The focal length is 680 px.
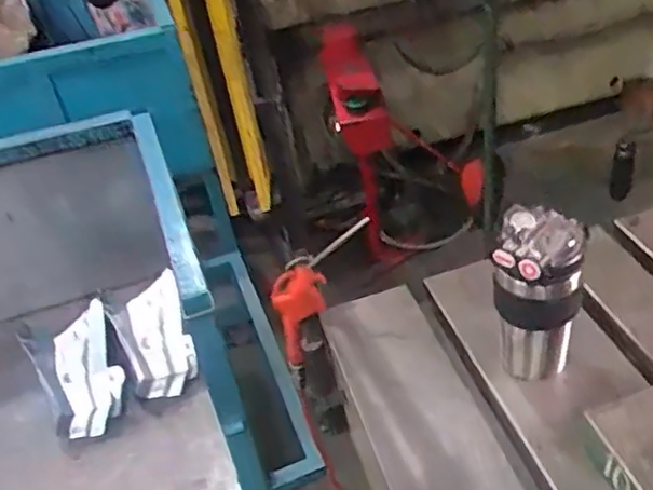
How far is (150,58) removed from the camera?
55.85 inches

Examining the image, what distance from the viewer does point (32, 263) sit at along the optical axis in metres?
1.35

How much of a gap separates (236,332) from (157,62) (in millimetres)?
589

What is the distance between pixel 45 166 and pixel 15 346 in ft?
1.14

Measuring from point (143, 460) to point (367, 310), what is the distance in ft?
1.77

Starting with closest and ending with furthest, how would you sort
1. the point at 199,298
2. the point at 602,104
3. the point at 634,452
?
the point at 634,452, the point at 199,298, the point at 602,104

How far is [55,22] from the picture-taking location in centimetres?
222.5

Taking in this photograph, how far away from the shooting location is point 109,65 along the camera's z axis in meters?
1.50

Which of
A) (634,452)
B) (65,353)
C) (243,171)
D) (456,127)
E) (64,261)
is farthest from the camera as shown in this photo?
(456,127)

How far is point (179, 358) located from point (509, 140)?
1.65 metres

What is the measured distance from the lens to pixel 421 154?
2136mm

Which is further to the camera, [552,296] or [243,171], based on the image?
[243,171]

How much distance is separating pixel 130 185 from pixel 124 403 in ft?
1.26

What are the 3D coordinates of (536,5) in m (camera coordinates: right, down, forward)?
(0.664, -0.755, 2.118)

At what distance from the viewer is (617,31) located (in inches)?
90.40

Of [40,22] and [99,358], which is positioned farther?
[40,22]

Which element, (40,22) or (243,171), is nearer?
(243,171)

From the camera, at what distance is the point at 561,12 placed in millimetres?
2187

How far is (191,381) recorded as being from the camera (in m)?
1.20

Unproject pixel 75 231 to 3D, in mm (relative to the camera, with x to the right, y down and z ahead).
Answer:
(-468, -25, 1307)

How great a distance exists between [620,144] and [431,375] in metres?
1.81

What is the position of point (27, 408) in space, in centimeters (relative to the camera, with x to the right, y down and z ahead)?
(-50.8, 27.9, 119.8)

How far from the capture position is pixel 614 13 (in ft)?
7.26
